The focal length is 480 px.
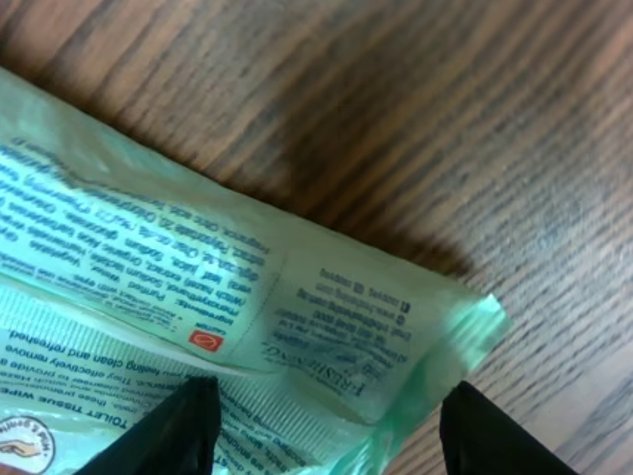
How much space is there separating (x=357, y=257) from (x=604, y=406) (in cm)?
7.2

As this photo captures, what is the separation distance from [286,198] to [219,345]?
0.03 metres

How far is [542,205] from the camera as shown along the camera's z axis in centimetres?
9.2

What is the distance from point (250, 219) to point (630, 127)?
0.07 meters

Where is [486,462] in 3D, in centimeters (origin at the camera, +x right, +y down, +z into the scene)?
(2.5, 3.3, 6.9)

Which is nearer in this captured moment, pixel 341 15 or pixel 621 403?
pixel 341 15

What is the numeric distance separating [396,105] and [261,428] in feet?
0.22

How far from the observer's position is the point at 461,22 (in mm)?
82

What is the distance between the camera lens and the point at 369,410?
0.09 meters

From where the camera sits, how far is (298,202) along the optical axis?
9.5cm

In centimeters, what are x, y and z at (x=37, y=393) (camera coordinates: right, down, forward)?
(-5.5, 3.1, 9.7)

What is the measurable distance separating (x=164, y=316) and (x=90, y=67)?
0.05m

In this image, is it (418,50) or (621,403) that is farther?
(621,403)

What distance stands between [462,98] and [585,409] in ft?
0.25

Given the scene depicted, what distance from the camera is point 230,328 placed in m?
0.09

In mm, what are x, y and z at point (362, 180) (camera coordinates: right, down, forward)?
(9, -11, 93)

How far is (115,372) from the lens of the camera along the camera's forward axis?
9.5 cm

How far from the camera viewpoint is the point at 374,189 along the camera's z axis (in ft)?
0.31

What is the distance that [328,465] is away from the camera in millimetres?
98

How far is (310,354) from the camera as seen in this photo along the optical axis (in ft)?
0.30
